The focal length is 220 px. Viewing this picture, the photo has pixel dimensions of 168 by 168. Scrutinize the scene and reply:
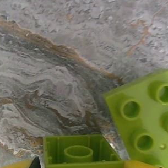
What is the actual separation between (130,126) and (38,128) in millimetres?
46

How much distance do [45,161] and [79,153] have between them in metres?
0.019

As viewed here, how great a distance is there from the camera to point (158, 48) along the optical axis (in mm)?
117

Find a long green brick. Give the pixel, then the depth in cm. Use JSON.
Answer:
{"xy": [160, 123], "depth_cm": 9.6}

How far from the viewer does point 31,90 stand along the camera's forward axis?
4.19 inches

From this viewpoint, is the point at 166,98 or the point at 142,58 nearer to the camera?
the point at 166,98

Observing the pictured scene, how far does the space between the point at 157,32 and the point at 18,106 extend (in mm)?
82

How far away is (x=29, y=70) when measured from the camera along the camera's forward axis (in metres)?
0.105

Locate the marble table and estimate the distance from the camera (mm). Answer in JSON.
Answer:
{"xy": [7, 57], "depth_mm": 102}

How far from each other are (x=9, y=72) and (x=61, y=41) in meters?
0.029

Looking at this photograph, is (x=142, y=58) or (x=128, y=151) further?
(x=142, y=58)

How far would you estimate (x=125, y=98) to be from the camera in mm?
92

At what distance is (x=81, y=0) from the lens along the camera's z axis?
106mm

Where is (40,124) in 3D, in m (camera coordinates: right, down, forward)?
(-0.022, 0.021, 0.109)

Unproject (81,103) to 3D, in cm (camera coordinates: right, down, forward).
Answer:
(-0.1, 1.0, 11.3)

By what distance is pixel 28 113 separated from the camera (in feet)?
0.353

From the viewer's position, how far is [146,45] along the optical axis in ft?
0.380

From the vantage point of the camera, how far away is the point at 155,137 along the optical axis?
0.097 metres
